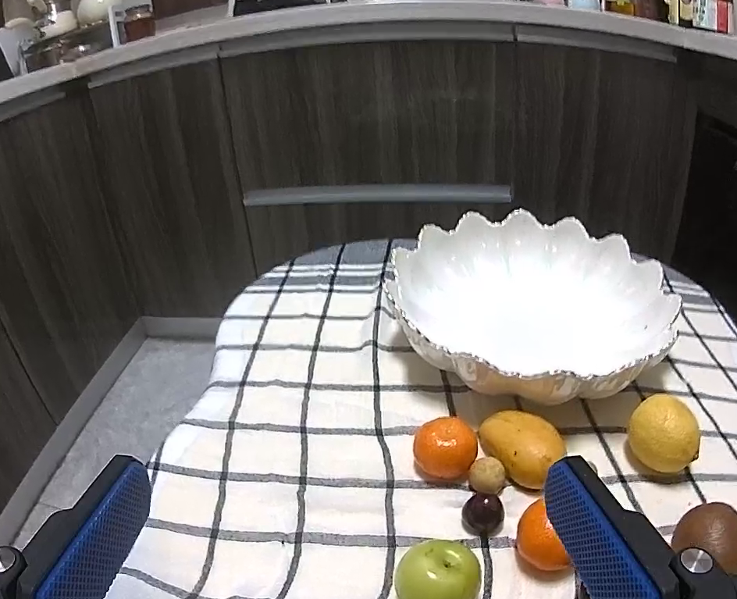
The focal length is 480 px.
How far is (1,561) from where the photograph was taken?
55mm

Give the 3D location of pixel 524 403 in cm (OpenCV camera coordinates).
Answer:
(13.2, 8.6, 38.4)

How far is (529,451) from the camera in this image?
0.30 meters

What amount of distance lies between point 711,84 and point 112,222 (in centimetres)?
139.7

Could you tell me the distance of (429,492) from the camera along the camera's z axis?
0.31 m

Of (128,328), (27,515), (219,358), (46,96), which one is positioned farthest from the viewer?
(128,328)

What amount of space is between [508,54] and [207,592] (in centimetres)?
93.8

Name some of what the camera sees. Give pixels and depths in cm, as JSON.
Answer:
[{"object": "green apple", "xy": [437, 579], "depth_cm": 21.4}, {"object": "kiwi", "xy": [710, 537], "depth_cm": 20.4}, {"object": "lemon", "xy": [663, 433], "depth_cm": 28.4}, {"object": "dark plum", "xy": [483, 512], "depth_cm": 27.5}, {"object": "mango", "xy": [521, 447], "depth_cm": 30.4}, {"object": "cloth", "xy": [291, 417], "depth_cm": 38.3}]

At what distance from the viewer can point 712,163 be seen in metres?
0.73

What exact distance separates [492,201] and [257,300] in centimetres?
61.6

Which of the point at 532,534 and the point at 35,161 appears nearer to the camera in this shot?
the point at 532,534

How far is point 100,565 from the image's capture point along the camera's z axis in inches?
2.83

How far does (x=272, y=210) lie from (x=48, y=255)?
51.6 cm

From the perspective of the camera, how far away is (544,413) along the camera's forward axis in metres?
0.37

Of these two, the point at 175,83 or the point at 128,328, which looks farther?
the point at 128,328

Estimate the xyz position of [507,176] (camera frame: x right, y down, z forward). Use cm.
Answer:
(28.8, -25.5, 94.6)

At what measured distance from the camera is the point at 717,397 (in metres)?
0.36

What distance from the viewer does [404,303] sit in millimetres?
445
